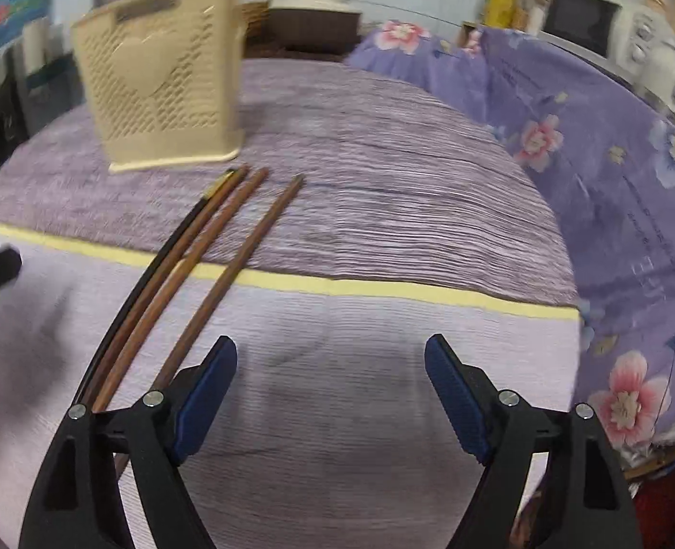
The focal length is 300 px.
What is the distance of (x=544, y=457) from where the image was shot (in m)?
0.103

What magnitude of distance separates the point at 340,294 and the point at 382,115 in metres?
0.264

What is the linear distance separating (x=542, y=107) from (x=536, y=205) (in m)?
0.489

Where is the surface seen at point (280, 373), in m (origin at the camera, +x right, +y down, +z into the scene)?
(-0.025, 0.044, 0.124)

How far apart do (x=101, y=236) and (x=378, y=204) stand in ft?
0.666

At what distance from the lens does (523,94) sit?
0.554m

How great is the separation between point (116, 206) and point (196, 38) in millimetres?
139

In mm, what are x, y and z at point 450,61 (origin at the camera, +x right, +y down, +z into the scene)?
(301, -551, 580)

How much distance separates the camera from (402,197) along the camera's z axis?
0.211 metres

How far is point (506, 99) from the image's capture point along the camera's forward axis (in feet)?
2.048

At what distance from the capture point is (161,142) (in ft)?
0.647

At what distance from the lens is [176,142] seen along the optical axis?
201 mm

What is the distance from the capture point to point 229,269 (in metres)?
0.153

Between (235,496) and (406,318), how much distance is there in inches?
4.61

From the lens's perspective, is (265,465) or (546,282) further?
(546,282)

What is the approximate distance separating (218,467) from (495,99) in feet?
3.187

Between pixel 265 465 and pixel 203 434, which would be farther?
pixel 265 465

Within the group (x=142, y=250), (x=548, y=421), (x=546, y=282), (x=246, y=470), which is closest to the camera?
(x=548, y=421)

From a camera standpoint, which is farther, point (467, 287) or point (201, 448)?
point (467, 287)

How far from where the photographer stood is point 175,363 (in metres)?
0.118

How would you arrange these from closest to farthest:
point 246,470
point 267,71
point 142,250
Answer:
point 246,470 → point 142,250 → point 267,71

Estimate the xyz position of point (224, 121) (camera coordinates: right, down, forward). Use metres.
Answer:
(-0.089, -0.120, 0.197)

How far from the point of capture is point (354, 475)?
0.098m
